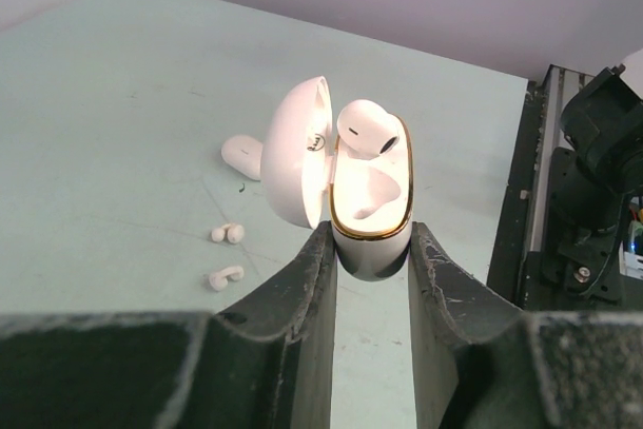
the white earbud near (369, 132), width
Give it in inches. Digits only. 0.7
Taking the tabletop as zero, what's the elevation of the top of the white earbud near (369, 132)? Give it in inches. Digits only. 10.1
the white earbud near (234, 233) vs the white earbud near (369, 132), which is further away white earbud near (234, 233)
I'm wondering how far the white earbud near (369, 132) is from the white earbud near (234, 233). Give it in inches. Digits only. 11.8
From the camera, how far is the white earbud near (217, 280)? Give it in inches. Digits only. 14.2
